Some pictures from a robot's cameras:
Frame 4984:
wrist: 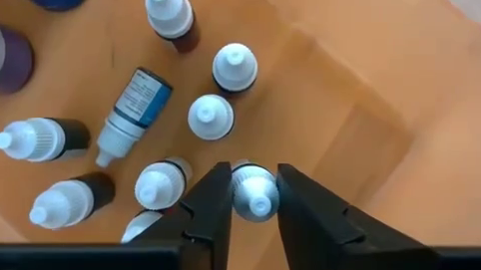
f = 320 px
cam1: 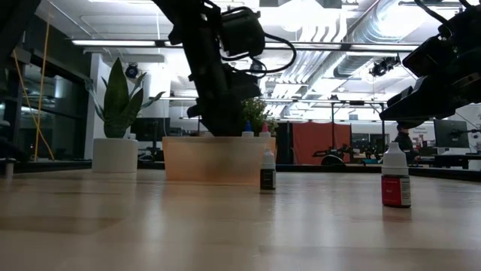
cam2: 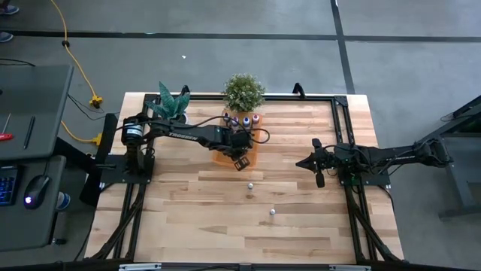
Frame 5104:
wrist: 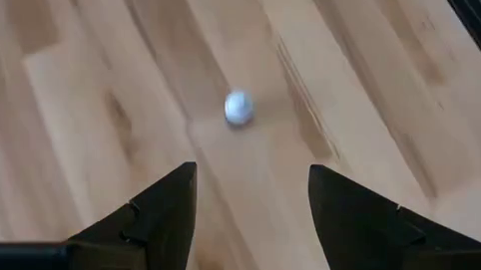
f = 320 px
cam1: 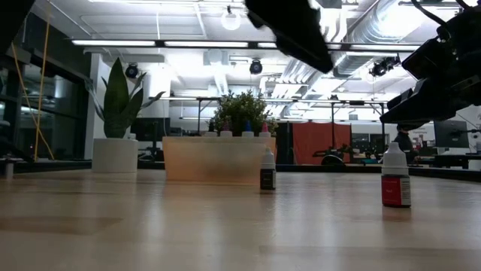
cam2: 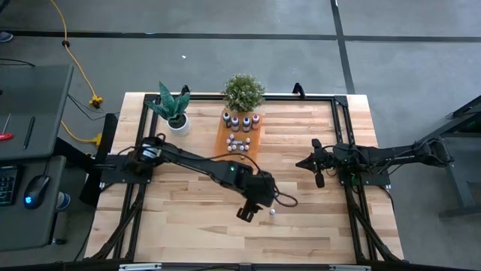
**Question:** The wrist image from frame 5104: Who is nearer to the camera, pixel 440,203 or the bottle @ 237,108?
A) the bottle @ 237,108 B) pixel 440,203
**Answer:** A

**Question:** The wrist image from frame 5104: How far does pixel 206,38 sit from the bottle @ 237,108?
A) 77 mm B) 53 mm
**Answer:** A

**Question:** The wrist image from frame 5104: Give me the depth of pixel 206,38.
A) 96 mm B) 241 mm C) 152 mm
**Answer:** B

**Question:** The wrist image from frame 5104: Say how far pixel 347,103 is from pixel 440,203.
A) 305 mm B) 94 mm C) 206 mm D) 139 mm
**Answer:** B

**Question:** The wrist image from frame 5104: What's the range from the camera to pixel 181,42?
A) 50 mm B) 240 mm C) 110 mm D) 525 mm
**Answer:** B

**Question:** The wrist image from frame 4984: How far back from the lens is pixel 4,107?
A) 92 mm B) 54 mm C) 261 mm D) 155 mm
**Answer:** D

